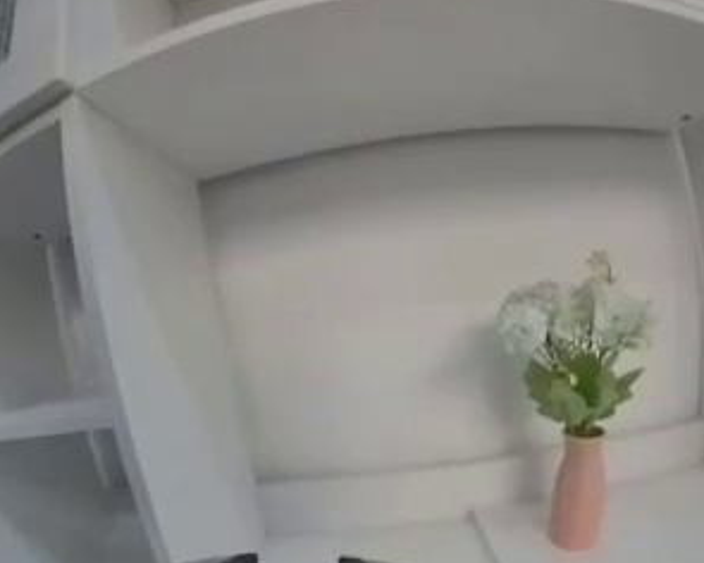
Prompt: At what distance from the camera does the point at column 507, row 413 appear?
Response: 449 mm

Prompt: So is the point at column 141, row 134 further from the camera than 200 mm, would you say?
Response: Yes

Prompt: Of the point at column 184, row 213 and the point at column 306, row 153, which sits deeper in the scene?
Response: The point at column 306, row 153

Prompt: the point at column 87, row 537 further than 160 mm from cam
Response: Yes

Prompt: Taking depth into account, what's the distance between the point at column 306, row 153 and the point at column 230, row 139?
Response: 116 mm

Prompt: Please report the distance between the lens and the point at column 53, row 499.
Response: 326 mm

